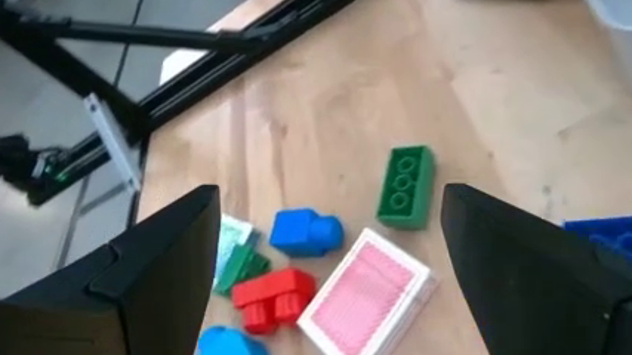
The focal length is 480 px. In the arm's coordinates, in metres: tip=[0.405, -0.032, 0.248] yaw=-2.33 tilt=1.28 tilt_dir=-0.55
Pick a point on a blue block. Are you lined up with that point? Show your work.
Blue block: pixel (305, 231)
Where the gripper would land if it went straight down: below the picture
Offset right in the picture ≈ -0.133 m
Offset up in the picture ≈ 0.166 m
Picture right, in the arm's axes = (cos(yaw), sin(yaw)) = (cos(-2.33), sin(-2.33)) = (-0.688, -0.725)
Picture up, in the arm's axes = (-sin(yaw), cos(yaw)) = (0.725, -0.688)
Move = offset right * picture right + offset up * picture up = -0.133 * (-0.688, -0.725) + 0.166 * (0.725, -0.688) = (0.212, -0.018) m
Goal = tip + move = (0.405, -0.032) + (0.212, -0.018) = (0.617, -0.050) m
Length of the move = sqrt(0.212^2 + (-0.018)^2) = 0.213 m
Lined up (within 0.02 m)? 0.213 >= 0.02, so no
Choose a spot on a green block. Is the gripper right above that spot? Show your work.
Green block: pixel (404, 198)
Where the gripper would land if it went straight down: below the picture
Offset right in the picture ≈ -0.049 m
Offset up in the picture ≈ 0.168 m
Picture right, in the arm's axes = (cos(yaw), sin(yaw)) = (cos(-2.33), sin(-2.33)) = (-0.688, -0.725)
Picture up, in the arm's axes = (-sin(yaw), cos(yaw)) = (0.725, -0.688)
Move = offset right * picture right + offset up * picture up = -0.049 * (-0.688, -0.725) + 0.168 * (0.725, -0.688) = (0.156, -0.080) m
Goal = tip + move = (0.405, -0.032) + (0.156, -0.080) = (0.561, -0.112) m
Length of the move = sqrt(0.156^2 + (-0.080)^2) = 0.175 m
Lined up (within 0.02 m)? 0.175 >= 0.02, so no
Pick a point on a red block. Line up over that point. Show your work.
Red block: pixel (273, 296)
Where the gripper would land if it went straight down: below the picture
Offset right in the picture ≈ -0.170 m
Offset up in the picture ≈ 0.124 m
Picture right, in the arm's axes = (cos(yaw), sin(yaw)) = (cos(-2.33), sin(-2.33)) = (-0.688, -0.725)
Picture up, in the arm's axes = (-sin(yaw), cos(yaw)) = (0.725, -0.688)
Move = offset right * picture right + offset up * picture up = -0.170 * (-0.688, -0.725) + 0.124 * (0.725, -0.688) = (0.207, 0.038) m
Goal = tip + move = (0.405, -0.032) + (0.207, 0.038) = (0.612, 0.006) m
Length of the move = sqrt(0.207^2 + 0.038^2) = 0.210 m
Lined up before the move (within 0.02 m)? 0.210 >= 0.02, so no
